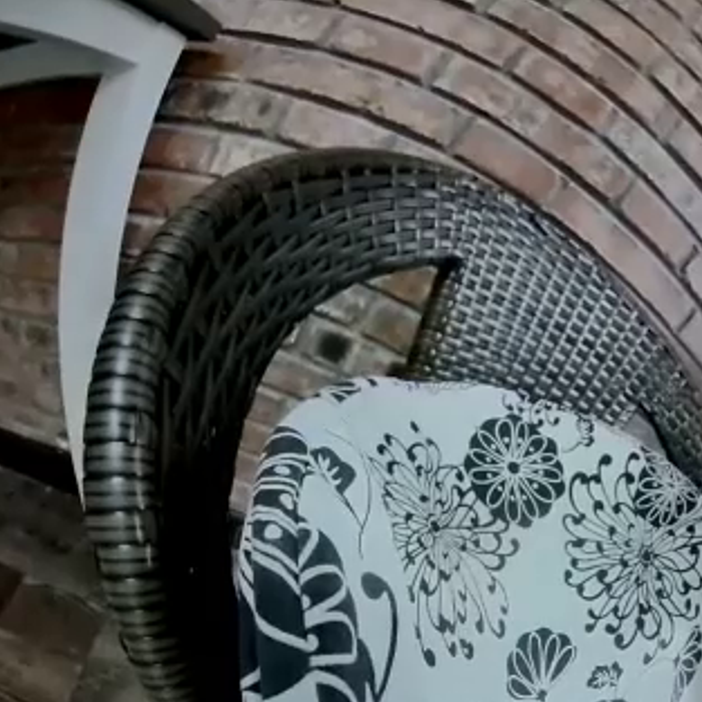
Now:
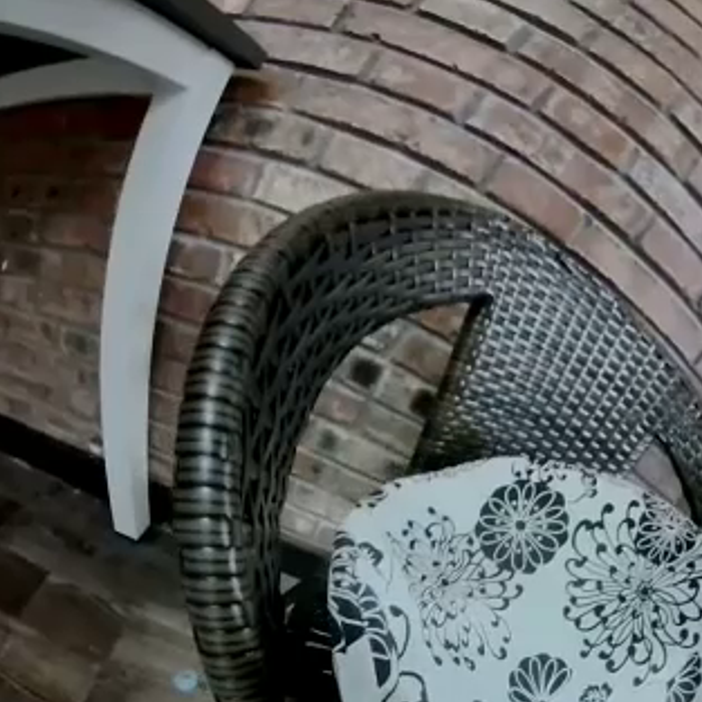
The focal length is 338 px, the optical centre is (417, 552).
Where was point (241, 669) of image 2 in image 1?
[176, 676]
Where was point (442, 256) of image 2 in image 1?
[404, 217]
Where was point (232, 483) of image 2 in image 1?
[144, 470]
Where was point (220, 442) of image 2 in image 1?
[129, 425]
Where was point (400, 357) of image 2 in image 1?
[369, 330]
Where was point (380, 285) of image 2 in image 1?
[332, 248]
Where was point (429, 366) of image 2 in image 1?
[400, 338]
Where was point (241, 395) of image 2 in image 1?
[153, 371]
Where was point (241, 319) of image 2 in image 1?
[155, 287]
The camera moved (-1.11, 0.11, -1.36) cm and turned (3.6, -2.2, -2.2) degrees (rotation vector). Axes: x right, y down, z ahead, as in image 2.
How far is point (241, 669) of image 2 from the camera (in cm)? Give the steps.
Same point in image 1: (176, 676)
Lens distortion: too large to triangulate
Estimated depth: about 9.2 cm
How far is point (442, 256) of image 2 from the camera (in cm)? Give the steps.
Same point in image 1: (404, 217)
Lens distortion: too large to triangulate
Estimated depth: about 18.9 cm
